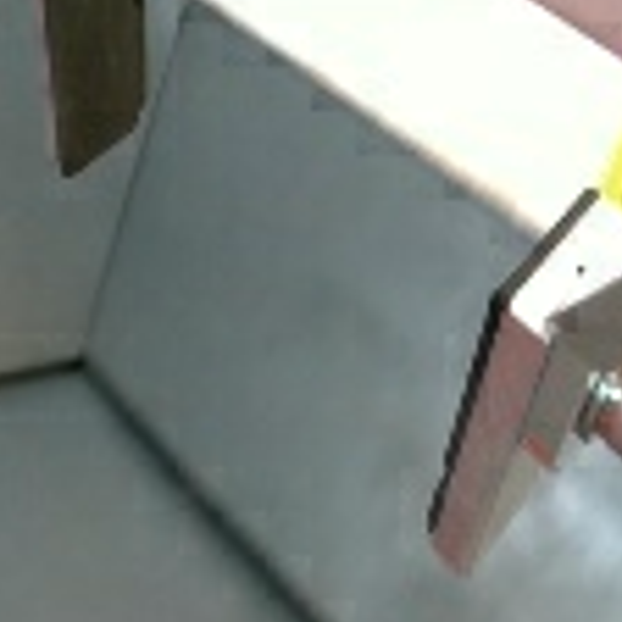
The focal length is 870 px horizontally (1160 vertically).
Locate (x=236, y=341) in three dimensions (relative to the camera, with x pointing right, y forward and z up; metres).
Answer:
(-0.043, 0.498, -0.014)

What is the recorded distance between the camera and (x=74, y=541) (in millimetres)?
406

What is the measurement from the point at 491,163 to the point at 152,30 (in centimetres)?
23.2

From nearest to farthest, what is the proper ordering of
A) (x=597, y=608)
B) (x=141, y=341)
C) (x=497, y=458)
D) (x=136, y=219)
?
(x=497, y=458), (x=597, y=608), (x=141, y=341), (x=136, y=219)

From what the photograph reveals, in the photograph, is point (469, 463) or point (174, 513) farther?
point (174, 513)

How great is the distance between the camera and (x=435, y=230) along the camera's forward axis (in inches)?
19.93

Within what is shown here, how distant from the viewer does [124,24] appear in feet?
0.482

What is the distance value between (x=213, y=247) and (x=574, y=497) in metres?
0.231

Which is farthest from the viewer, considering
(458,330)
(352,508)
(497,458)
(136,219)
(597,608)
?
(136,219)

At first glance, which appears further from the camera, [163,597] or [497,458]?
[163,597]

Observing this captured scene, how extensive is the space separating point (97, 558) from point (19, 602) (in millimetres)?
49

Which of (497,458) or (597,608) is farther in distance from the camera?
(597,608)

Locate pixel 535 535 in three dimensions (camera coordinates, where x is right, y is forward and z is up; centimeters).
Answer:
(10.6, 42.1, -8.1)

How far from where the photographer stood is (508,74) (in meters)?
0.590

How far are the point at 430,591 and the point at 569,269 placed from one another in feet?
1.083

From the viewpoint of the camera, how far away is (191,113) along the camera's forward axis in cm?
57.9

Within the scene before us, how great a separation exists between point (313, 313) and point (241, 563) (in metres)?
0.115

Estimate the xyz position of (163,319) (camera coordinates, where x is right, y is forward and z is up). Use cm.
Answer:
(-8.7, 51.4, -0.4)

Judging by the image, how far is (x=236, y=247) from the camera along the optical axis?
1.726 feet

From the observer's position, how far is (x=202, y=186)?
21.69 inches

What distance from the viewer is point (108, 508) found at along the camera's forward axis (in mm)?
435

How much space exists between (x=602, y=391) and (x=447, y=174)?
0.424m

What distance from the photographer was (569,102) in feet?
1.878
